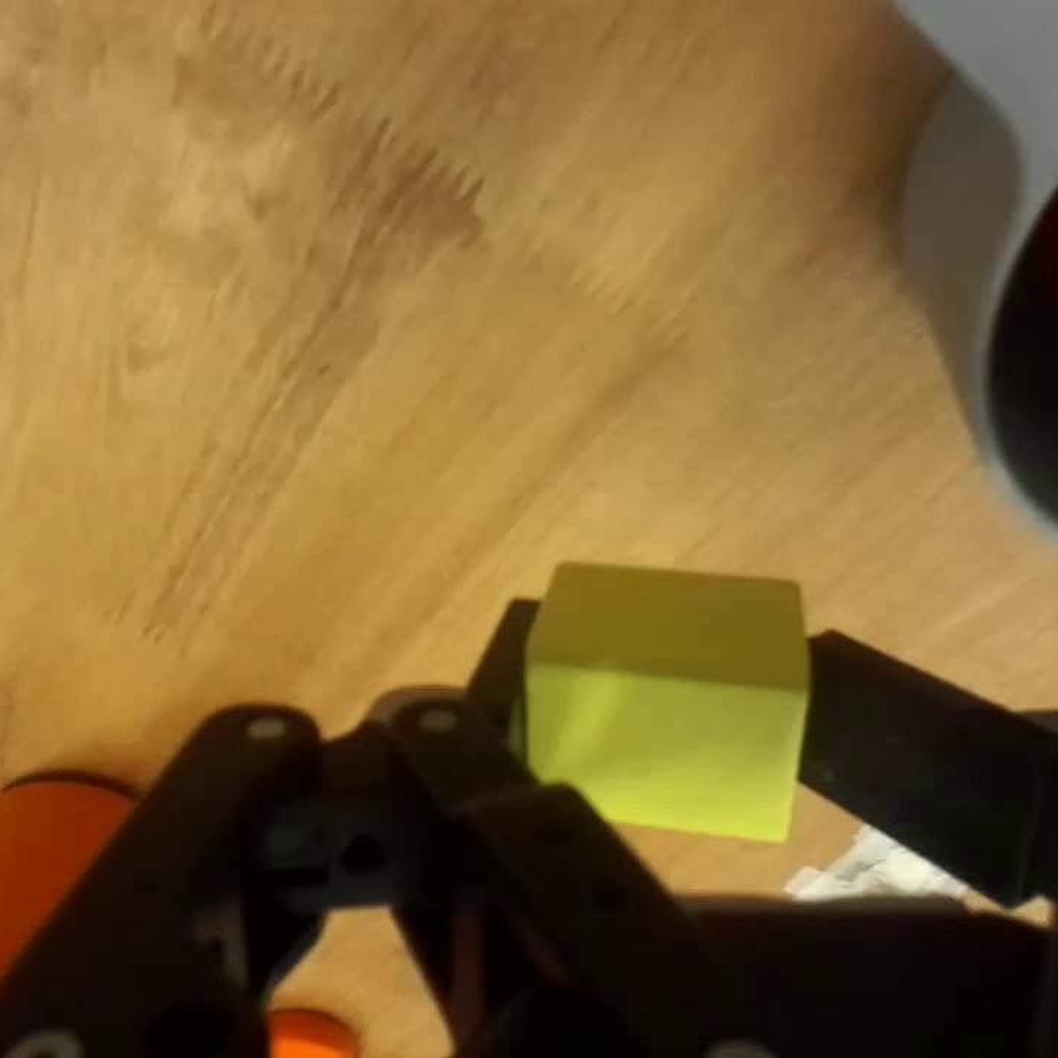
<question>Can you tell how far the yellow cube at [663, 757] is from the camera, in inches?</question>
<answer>Approx. 5.4 in</answer>
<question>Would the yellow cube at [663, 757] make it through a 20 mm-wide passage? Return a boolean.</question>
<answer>False</answer>
